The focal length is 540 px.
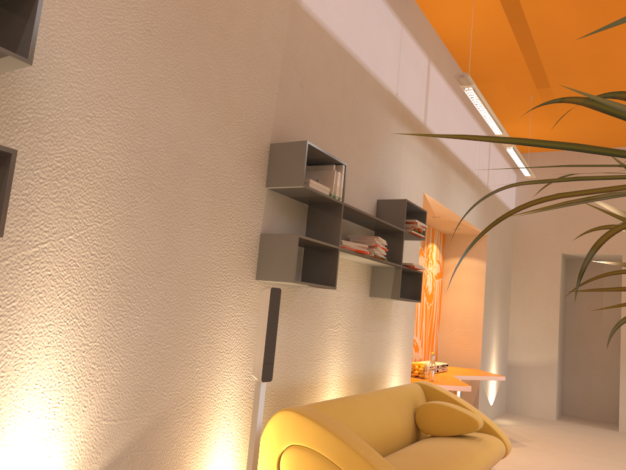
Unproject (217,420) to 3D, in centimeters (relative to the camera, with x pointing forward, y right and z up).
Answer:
(278, -49, -95)

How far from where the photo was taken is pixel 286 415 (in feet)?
9.16

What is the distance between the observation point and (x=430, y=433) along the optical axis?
3.96m

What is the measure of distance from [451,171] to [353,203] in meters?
2.47

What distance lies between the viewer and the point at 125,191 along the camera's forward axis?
7.41ft

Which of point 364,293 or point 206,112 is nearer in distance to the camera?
point 206,112

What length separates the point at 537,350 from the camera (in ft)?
28.4

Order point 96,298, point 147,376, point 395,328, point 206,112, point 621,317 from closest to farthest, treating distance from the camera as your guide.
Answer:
point 96,298 < point 147,376 < point 206,112 < point 395,328 < point 621,317

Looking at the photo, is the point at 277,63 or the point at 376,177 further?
the point at 376,177

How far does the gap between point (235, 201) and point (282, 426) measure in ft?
3.93

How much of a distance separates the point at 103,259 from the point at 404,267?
8.56 feet

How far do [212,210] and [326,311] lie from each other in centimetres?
134

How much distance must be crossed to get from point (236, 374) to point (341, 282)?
4.08 ft

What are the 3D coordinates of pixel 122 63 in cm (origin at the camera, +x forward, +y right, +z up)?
(224, -79, 71)

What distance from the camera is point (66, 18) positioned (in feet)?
6.61

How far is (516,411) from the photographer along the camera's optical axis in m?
8.65

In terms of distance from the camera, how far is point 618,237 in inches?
327

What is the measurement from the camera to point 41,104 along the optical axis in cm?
194

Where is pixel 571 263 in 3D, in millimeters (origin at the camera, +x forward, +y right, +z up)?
(9370, 4464, -491)

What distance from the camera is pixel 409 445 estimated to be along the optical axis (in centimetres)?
373

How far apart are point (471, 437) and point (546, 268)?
18.5 ft

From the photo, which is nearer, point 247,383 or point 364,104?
point 247,383

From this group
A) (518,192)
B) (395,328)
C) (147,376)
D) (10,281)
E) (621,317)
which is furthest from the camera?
(518,192)
